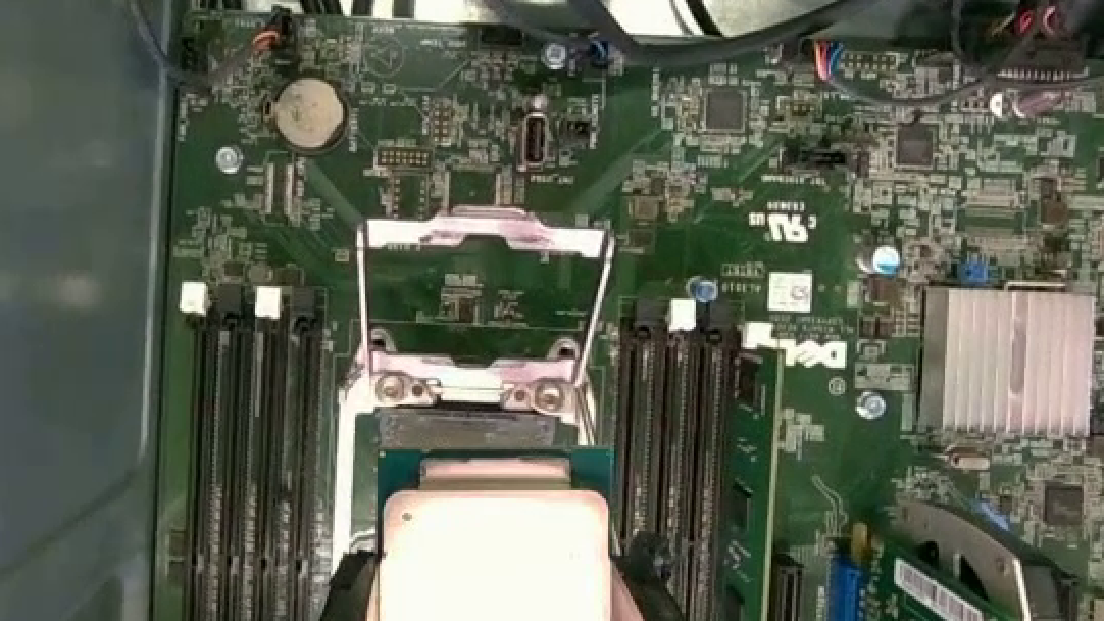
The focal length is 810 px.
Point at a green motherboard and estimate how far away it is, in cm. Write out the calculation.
Position in the image: (780, 221)
Edges: (163, 340), (922, 364)
Span in the image = √((922 - 163)² + (364 - 340)²) = 759 px
True span ≈ 22.7 cm
Distance = focal length × true span / span in the image = 810 × 22.7 / 759 = 24.2 cm
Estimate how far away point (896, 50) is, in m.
0.243
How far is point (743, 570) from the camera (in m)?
0.222
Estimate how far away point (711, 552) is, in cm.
23.9
